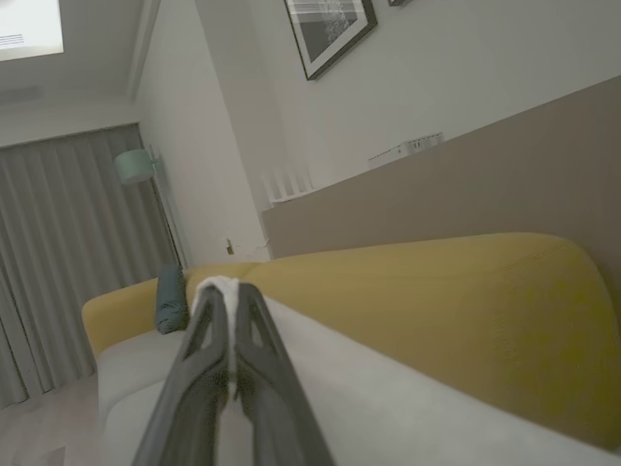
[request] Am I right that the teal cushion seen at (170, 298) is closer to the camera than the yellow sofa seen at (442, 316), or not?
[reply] No.
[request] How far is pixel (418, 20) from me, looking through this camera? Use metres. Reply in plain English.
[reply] Looking through the camera, pixel (418, 20) is about 1.32 m away.
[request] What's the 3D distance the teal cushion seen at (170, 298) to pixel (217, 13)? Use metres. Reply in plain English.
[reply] The distance of the teal cushion seen at (170, 298) from pixel (217, 13) is about 1.54 m.
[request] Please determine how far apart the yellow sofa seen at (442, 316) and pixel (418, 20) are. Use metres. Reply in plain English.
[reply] Measured in 3D, the distance from the yellow sofa seen at (442, 316) to pixel (418, 20) is 0.99 m.
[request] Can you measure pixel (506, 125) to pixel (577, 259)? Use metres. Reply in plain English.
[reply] Taking depth into account, pixel (506, 125) and pixel (577, 259) are 0.31 m apart.
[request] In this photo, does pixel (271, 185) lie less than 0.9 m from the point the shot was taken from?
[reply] No.
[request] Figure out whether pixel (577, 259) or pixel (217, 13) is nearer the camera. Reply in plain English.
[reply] From the camera's viewpoint, the closer of pixel (217, 13) and pixel (577, 259) is pixel (577, 259).
